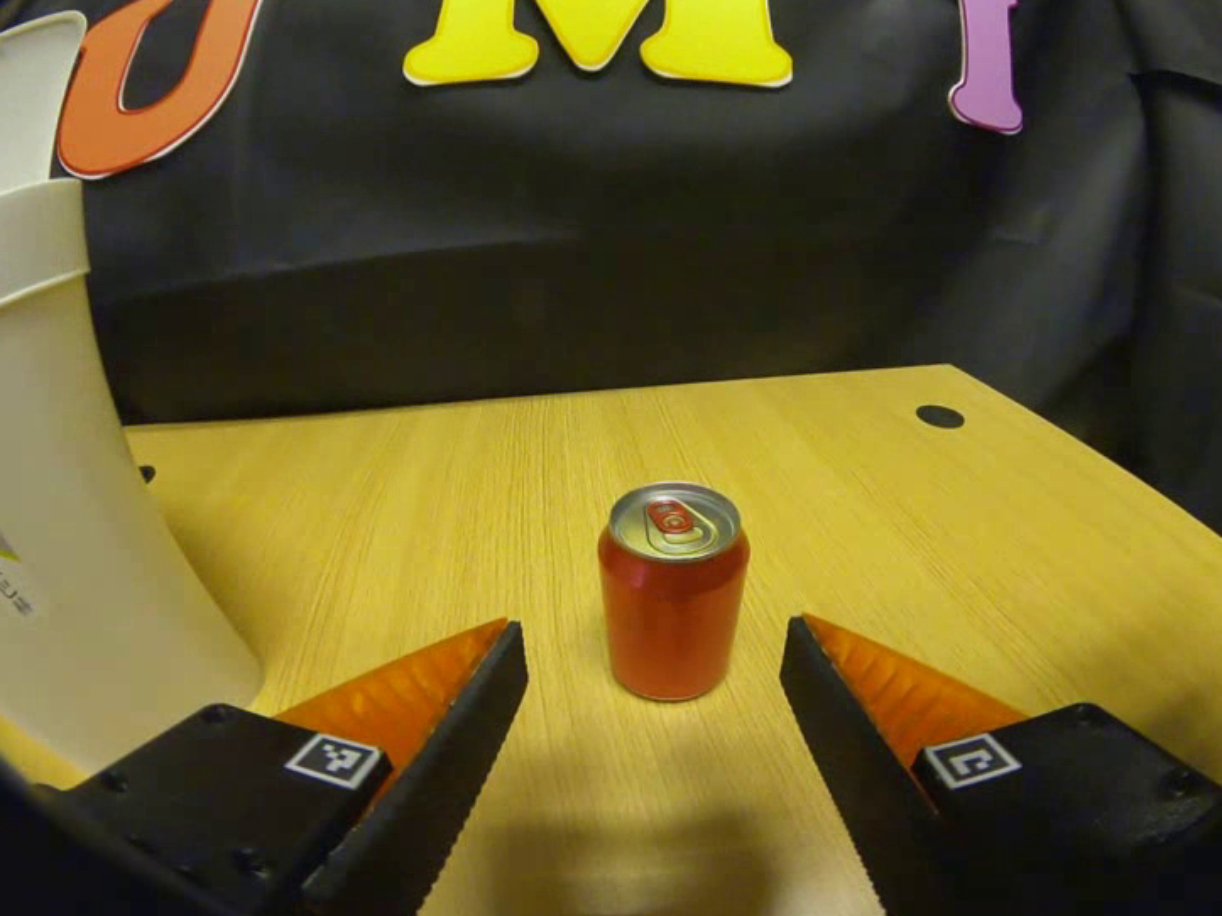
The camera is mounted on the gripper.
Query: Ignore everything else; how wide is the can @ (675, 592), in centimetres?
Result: 5.5 centimetres
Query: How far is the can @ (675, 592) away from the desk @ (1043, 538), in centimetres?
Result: 33.0 centimetres
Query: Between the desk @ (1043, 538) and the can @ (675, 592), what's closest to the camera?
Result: The can
